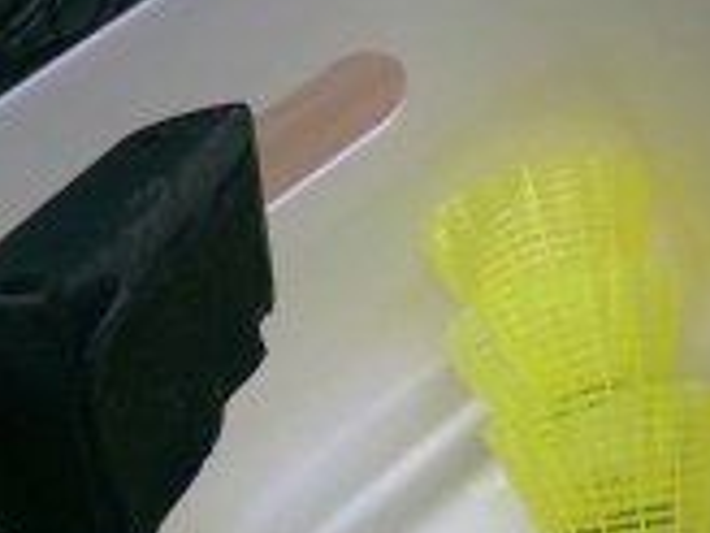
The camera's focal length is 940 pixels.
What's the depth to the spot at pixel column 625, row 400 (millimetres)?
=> 222
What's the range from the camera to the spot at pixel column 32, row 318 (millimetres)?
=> 74
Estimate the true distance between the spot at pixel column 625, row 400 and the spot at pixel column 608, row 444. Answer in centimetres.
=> 1.1
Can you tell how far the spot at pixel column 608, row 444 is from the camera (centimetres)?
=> 21.9
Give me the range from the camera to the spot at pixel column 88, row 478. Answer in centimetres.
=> 7.9
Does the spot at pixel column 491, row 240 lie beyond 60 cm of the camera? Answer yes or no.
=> no
